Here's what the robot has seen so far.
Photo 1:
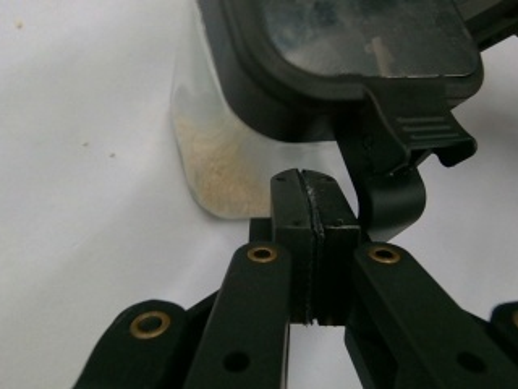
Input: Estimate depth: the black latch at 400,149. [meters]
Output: 0.071 m.
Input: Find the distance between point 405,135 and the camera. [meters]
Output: 0.072 m.
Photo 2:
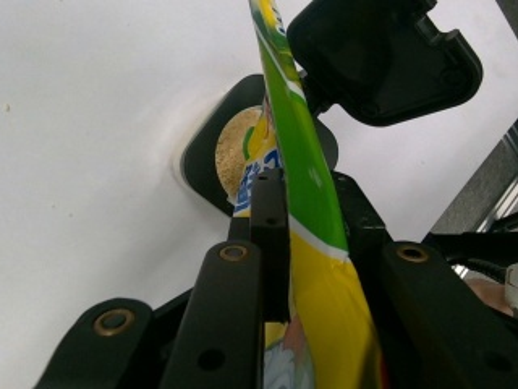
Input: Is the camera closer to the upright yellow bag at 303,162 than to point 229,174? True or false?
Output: True.
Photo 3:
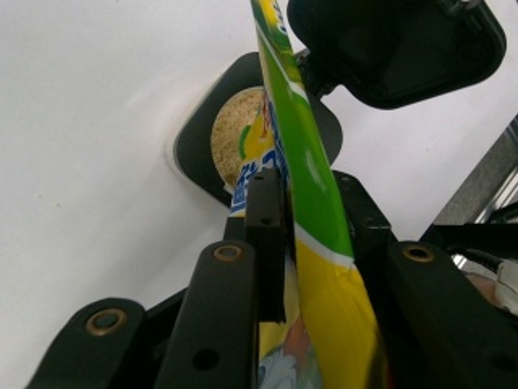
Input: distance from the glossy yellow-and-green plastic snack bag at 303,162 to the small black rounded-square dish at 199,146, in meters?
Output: 0.094 m.
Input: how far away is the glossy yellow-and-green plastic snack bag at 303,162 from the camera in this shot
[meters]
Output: 0.083 m.
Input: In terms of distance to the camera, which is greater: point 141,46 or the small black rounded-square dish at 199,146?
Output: Point 141,46.
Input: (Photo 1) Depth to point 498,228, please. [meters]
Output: 0.200 m.
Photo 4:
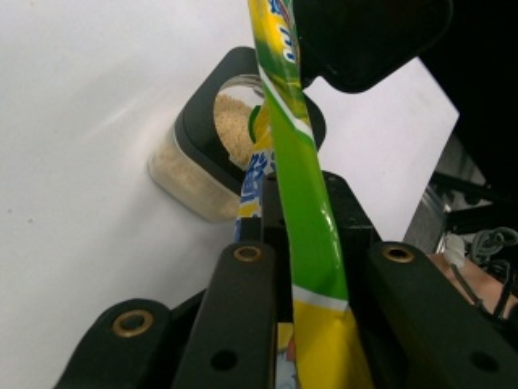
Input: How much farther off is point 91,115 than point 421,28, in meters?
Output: 0.058 m.
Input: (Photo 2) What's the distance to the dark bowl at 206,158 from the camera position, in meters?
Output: 0.181 m.
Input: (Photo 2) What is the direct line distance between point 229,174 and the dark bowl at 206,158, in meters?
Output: 0.014 m.
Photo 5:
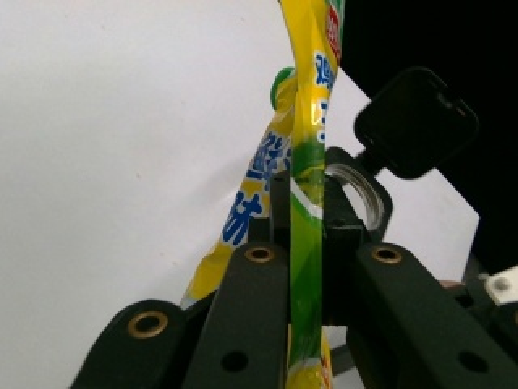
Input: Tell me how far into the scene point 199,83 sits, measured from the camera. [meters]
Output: 0.360 m.
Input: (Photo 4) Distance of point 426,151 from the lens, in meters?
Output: 0.392 m.
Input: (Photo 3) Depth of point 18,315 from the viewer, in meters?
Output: 0.222 m.
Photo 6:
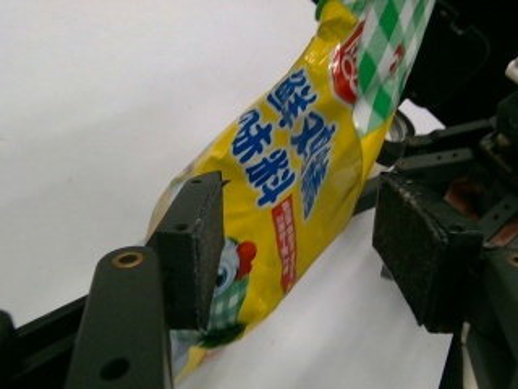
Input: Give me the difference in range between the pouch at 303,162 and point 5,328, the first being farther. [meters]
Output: 0.087 m.
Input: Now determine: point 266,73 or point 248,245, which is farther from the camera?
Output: Point 266,73.
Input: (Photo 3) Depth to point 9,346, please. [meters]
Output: 0.222 m.
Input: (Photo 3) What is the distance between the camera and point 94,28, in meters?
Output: 0.218 m.
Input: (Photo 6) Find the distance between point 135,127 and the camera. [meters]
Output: 0.277 m.
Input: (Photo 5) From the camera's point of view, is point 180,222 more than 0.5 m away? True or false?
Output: False.
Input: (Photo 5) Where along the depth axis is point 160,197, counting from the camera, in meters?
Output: 0.278 m.
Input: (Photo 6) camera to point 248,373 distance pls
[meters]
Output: 0.217 m.
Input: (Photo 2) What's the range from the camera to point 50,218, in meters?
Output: 0.232 m.
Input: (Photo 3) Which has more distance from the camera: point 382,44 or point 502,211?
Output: Point 502,211.
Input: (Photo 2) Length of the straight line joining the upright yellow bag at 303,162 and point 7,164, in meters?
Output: 0.218 m.
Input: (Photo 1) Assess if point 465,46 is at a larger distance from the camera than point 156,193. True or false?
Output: False.
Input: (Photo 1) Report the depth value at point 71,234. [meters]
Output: 0.130 m.
